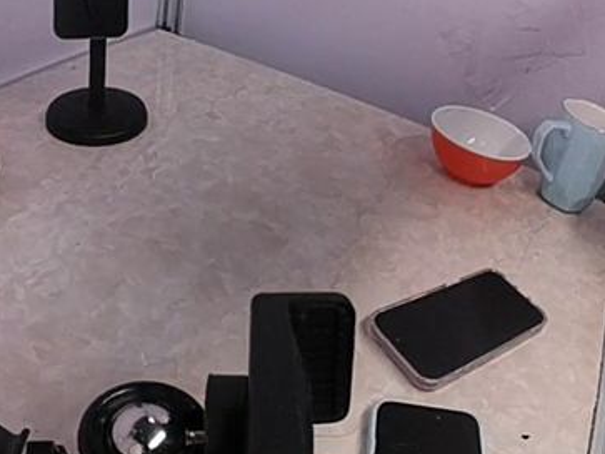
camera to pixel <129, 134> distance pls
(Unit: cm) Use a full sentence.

Pixel <129, 134> has a depth from the camera of 59.0 cm.

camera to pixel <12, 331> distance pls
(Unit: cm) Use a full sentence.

Pixel <12, 331> has a depth from the camera of 36.9 cm.

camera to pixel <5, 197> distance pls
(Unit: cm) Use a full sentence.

Pixel <5, 197> has a depth from the camera of 48.0 cm.

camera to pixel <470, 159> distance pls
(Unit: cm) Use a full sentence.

Pixel <470, 159> has a depth from the camera of 58.9 cm.

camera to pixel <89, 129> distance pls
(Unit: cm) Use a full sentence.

Pixel <89, 129> has a depth from the camera of 57.2 cm.

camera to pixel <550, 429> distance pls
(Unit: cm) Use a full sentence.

Pixel <550, 429> has a depth from the camera of 37.6 cm.

